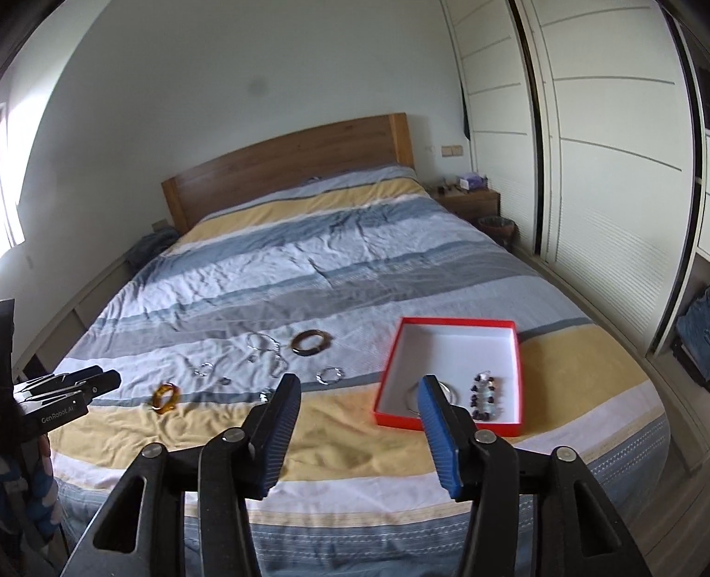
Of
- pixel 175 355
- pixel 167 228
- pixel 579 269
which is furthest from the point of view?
pixel 167 228

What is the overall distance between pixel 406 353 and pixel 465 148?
1999 millimetres

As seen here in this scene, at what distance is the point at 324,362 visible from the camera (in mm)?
504

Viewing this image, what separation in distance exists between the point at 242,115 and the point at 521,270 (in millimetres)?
1978

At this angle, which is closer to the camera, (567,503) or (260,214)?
(567,503)

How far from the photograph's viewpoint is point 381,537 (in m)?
0.224

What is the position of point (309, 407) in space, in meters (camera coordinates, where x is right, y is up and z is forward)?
(-0.073, -0.187, 0.420)

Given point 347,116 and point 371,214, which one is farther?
point 347,116

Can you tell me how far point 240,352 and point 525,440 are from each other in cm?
55.7

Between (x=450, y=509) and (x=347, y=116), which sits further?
(x=347, y=116)

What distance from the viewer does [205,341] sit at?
629mm

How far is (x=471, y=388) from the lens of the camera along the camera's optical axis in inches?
15.16

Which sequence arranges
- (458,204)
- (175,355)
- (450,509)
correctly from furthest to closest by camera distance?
(458,204)
(175,355)
(450,509)

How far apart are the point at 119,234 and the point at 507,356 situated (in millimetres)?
2535

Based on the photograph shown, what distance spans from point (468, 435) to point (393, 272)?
692 millimetres

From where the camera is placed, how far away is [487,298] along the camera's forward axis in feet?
1.854

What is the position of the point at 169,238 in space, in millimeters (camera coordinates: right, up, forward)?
(-1431, 409, 1862)

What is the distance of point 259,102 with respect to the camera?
63.91 inches

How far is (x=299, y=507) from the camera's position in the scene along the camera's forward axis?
27.1 cm

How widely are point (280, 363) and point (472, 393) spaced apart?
1.150 feet

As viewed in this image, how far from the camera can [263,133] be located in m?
1.731

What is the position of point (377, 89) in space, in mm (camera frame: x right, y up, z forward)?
(152, 1406, 1653)

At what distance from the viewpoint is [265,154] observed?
176.0cm
